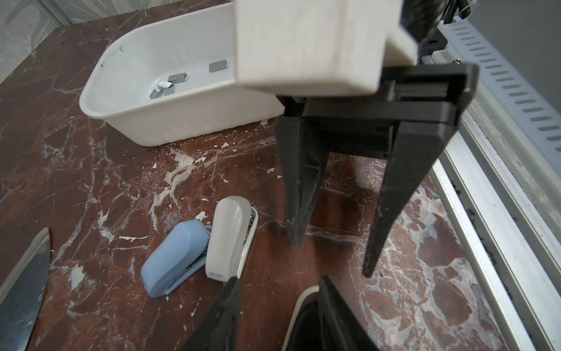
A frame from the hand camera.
Compute the norm of the vector from pixel (x=274, y=184) to pixel (x=192, y=323). Give it in millimetres. Answer in a sentence. In the real scene, pixel (x=274, y=184) and pixel (x=192, y=323) are separated by 126 mm, point to point.
Measure the straight-line distance from pixel (x=136, y=60) to pixel (x=500, y=238). Give it in millimetres. Answer in a sentence. A straight line from pixel (x=136, y=60) to pixel (x=500, y=238) would be 441 mm long.
What is the distance between the camera and pixel (x=150, y=126)? Give it in millimetres. Answer in a sentence. From the look of it, pixel (x=150, y=126) is 211 mm from the camera.
How far is pixel (x=373, y=329) from me, looking through this camera? Give it in millimetres. Answer in a sentence. The camera sees pixel (x=373, y=329) at a depth of 136 mm.
In this picture, how far from the camera is pixel (x=415, y=115)? Give it in millimetres. Answer in a sentence. The depth of pixel (x=415, y=115) is 87 mm.
Pixel (x=373, y=329) to pixel (x=415, y=115), how far? Give it in millimetres. Answer in a sentence. The distance from pixel (x=373, y=329) to pixel (x=415, y=115) is 134 mm.
